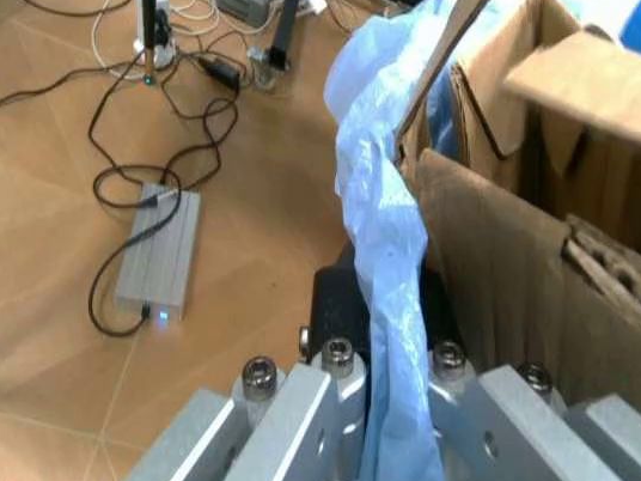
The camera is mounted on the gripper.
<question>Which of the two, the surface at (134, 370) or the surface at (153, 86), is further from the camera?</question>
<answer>the surface at (153, 86)</answer>
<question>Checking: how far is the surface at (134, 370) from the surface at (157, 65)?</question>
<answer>710 millimeters</answer>
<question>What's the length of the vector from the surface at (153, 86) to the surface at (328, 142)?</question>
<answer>539 millimeters</answer>
